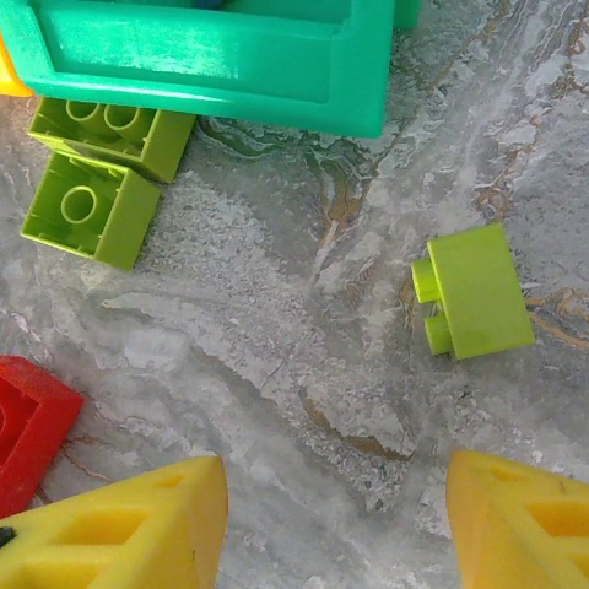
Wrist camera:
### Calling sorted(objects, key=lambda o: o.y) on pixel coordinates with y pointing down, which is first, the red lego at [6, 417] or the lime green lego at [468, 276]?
The lime green lego.

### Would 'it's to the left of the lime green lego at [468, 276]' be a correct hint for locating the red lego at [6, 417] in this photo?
Yes.

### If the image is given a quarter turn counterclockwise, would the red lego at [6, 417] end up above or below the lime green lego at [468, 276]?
Below.

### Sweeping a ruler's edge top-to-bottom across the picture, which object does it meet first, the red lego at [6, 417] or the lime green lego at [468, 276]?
The lime green lego.

